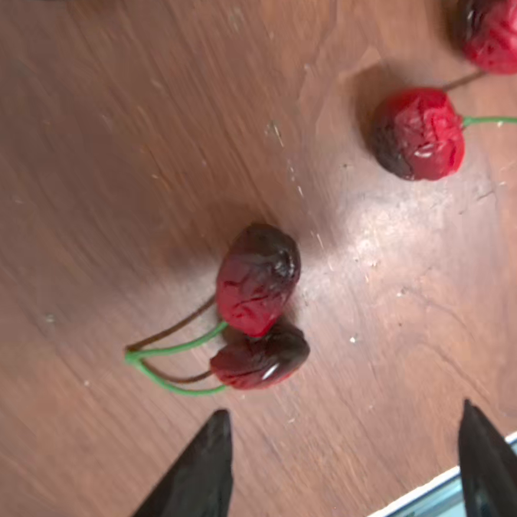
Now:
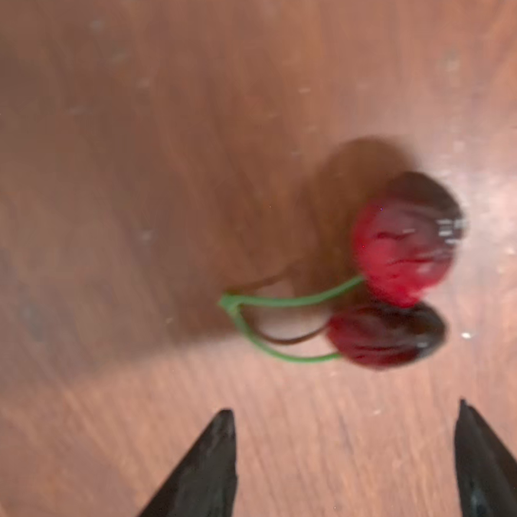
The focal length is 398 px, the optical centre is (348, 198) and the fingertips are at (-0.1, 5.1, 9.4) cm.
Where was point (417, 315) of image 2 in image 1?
[276, 339]
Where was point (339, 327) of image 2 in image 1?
[215, 362]
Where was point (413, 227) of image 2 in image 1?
[248, 273]
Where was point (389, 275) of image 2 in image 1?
[236, 315]
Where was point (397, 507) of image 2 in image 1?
[334, 497]
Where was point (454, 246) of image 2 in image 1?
[291, 279]
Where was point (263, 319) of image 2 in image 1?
[167, 365]
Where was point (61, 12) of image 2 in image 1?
out of view
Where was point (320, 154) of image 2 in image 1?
[182, 223]
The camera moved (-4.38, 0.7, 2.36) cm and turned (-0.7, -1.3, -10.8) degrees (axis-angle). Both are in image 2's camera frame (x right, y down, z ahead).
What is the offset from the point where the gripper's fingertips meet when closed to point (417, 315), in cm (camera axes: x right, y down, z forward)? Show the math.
In image 1: (276, 339)
Lens distortion: small
Corrected for the turn = (276, 339) rotated by (0.7, 1.3, 10.8) degrees = (261, 318)
Parallax in x = 261 - 417 = -156 px
Pixels from centre = 261 - 348 = -87 px
Depth = (focal length * move right - pixels from centre * move ahead) / parallax = (398 * (-4.38) - (-87) * 2.36) / (-156) = (-1743.24 - (-205.32)) / (-156) = -1537.92 / (-156) = 9.9 cm
Right of the camera: about 1.7 cm
Down from the camera: about 2.7 cm
Offset = (right, down, depth) - fingertips = (1.7, 2.7, 9.9) - (-0.1, 5.1, 9.4) = (1.8, -2.4, 0.5) cm
Between the fingers? no
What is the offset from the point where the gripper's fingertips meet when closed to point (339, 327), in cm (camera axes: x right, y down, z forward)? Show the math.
In image 1: (215, 362)
Lens distortion: small
Corrected for the turn = (215, 362) rotated by (0.7, 1.3, 10.8) degrees = (198, 329)
Parallax in x = 198 - 339 = -141 px
Pixels from centre = 198 - 348 = -150 px
Depth = (focal length * move right - pixels from centre * move ahead) / parallax = (398 * (-4.38) - (-150) * 2.36) / (-141) = (-1743.24 - (-354)) / (-141) = -1389.24 / (-141) = 9.9 cm
Right of the camera: about -0.2 cm
Down from the camera: about 3.0 cm
Offset = (right, down, depth) - fingertips = (-0.2, 3.0, 9.9) - (-0.1, 5.1, 9.4) = (-0.1, -2.1, 0.5) cm
Between the fingers? maybe
